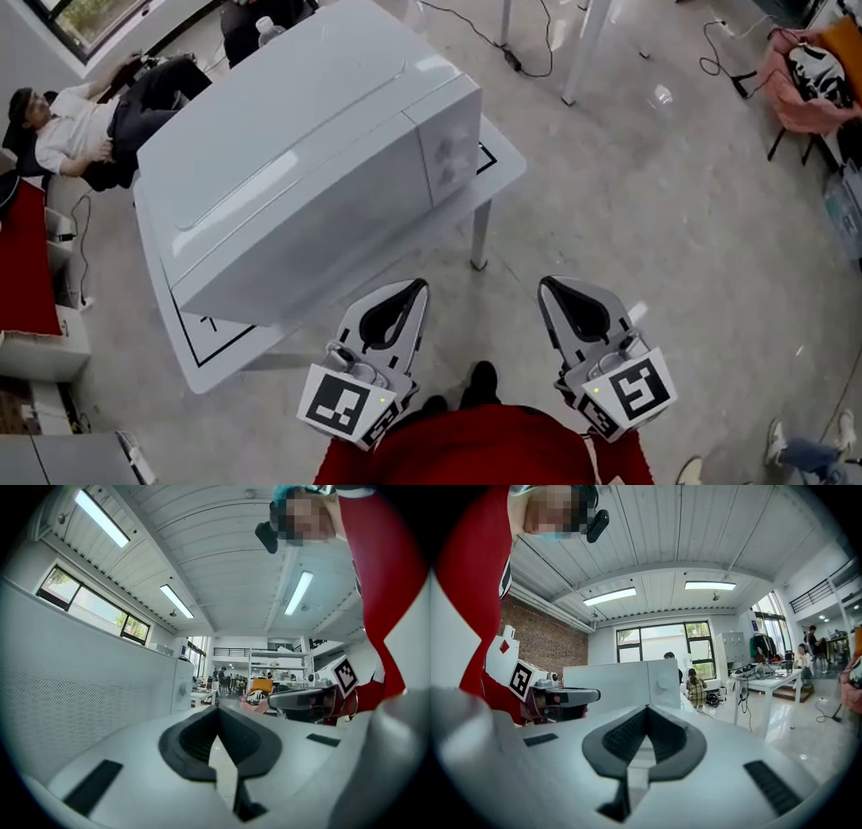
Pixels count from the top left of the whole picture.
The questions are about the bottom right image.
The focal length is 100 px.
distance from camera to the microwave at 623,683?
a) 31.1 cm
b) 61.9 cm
a
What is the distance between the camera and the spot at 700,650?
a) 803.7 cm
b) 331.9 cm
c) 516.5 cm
b
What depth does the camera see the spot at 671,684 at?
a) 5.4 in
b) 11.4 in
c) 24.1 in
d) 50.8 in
b
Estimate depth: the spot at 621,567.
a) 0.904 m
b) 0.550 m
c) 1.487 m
c
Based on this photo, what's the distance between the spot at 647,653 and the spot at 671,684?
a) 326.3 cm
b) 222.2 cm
a
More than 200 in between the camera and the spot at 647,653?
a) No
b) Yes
a
